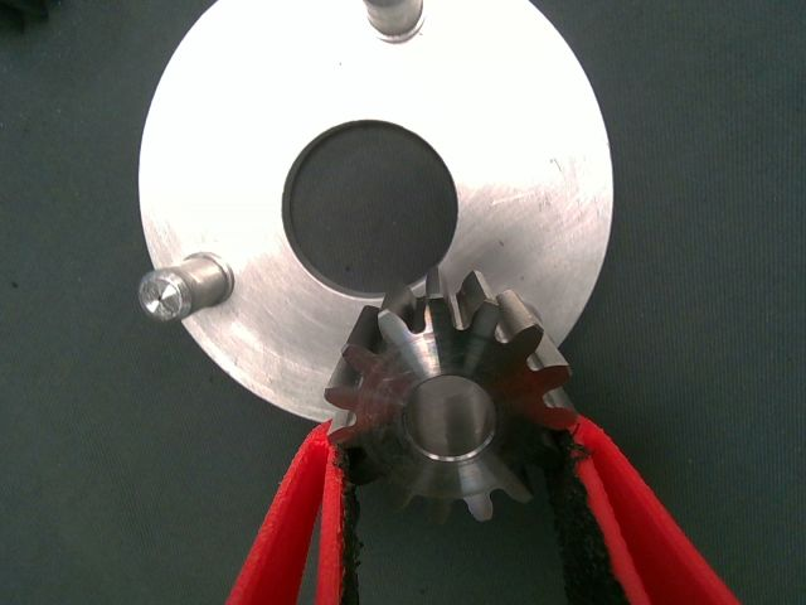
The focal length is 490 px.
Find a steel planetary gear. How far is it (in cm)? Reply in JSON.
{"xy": [446, 383], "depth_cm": 7.9}
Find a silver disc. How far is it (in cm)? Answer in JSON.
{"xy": [265, 74], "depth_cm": 12.9}
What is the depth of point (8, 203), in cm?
15.0
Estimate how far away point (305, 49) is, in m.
0.127
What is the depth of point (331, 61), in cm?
12.7
